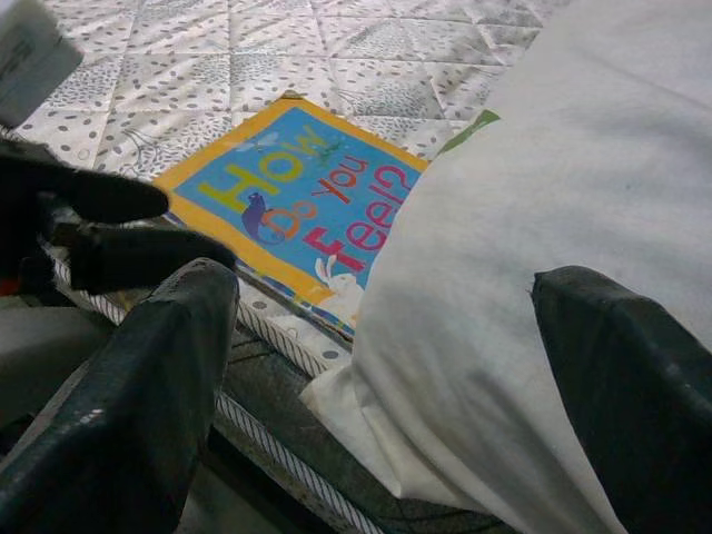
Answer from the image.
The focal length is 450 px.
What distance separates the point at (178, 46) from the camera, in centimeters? ~45 centimeters
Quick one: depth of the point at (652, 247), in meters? ~0.14 meters
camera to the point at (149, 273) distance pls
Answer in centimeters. ~18 centimeters
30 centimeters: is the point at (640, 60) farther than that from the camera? No
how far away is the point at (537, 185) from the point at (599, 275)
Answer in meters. ~0.09 meters
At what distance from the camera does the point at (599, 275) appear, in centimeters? ~9 centimeters
